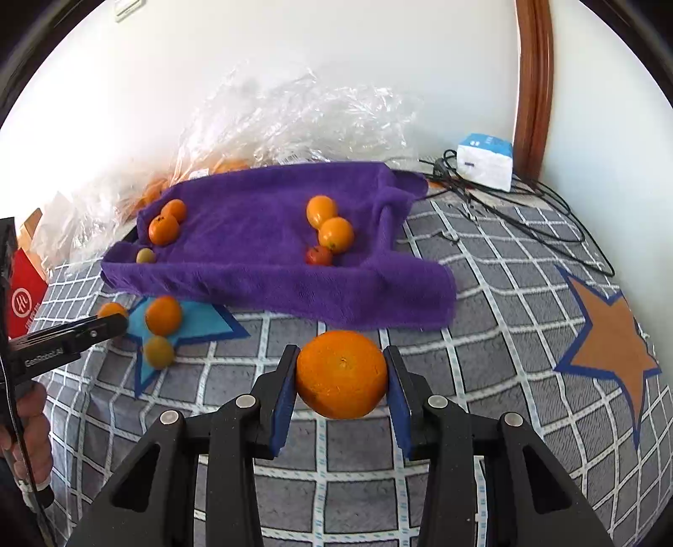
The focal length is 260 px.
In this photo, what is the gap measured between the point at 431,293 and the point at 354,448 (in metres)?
0.11

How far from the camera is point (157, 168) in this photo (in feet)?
1.40

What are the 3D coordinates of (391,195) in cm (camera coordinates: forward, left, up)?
(21.7, -4.4, 8.1)

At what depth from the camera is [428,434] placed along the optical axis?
66 mm

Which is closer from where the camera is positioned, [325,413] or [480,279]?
[325,413]

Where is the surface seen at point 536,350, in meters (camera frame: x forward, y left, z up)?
(0.142, -0.137, -0.045)

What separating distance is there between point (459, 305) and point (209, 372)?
0.19 meters

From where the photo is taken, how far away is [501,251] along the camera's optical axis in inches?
8.67

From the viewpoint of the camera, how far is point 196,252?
0.25 meters

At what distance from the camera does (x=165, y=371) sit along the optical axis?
0.522 feet

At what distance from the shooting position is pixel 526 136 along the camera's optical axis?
36.4 cm

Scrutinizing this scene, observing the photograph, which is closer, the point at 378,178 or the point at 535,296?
the point at 535,296

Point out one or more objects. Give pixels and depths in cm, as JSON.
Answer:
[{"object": "purple towel", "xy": [252, 235], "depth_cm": 26.0}]

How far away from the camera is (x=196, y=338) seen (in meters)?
0.18

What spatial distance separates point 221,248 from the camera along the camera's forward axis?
0.25 m

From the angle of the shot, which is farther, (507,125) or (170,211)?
(507,125)

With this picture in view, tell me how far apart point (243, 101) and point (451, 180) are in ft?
1.18

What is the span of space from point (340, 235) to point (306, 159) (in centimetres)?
19.3
